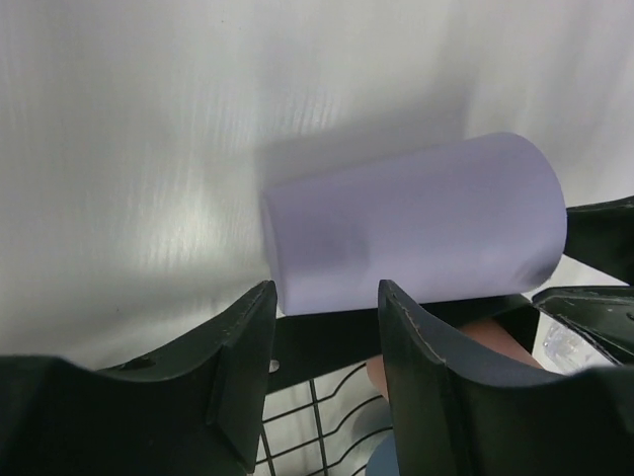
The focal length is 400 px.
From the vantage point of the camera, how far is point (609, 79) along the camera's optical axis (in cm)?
25.8

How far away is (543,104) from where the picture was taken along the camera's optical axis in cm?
24.8

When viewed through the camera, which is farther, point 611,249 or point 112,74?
point 611,249

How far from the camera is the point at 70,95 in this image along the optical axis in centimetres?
15.9

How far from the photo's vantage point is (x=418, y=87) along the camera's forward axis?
21.2 centimetres

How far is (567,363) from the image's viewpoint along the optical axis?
1.295ft

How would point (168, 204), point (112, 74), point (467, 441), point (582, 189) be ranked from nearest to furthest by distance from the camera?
point (467, 441) → point (112, 74) → point (168, 204) → point (582, 189)

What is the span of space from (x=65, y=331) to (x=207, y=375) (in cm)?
16.8

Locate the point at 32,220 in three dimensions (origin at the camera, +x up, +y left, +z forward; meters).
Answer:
(0.008, 0.124, 0.173)

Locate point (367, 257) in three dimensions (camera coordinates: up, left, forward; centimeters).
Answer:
(-0.8, -2.1, 16.4)

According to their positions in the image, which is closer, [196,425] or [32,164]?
[196,425]

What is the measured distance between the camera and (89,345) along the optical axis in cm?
20.6

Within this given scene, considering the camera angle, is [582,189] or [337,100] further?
[582,189]

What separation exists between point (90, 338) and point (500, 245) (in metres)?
0.206

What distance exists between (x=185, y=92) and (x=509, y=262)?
0.161 m

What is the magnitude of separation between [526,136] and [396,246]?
6.04 inches

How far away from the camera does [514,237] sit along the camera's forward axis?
0.552 ft

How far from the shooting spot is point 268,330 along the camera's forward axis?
0.452 ft

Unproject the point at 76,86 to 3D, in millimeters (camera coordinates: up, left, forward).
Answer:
(60, 96, 158)

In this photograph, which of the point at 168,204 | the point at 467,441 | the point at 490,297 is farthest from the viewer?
the point at 490,297

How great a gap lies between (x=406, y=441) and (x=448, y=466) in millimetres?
30

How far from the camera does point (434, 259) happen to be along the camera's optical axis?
0.550 feet

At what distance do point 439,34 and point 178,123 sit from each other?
0.139 metres
